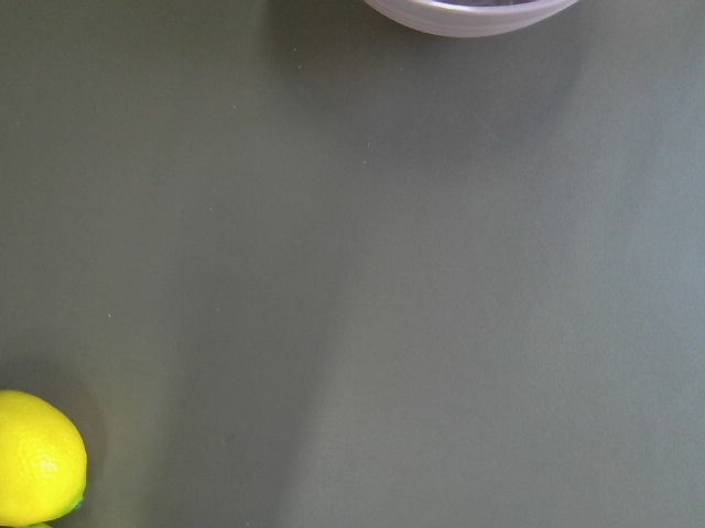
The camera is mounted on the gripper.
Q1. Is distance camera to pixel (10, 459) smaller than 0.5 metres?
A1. yes

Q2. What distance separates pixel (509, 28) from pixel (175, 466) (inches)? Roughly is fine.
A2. 13 inches

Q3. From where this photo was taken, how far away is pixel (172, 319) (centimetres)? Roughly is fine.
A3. 33 centimetres

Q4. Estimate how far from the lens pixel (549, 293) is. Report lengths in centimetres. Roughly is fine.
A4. 32 centimetres

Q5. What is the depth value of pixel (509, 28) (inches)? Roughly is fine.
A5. 10 inches

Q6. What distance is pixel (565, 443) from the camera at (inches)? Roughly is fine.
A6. 12 inches

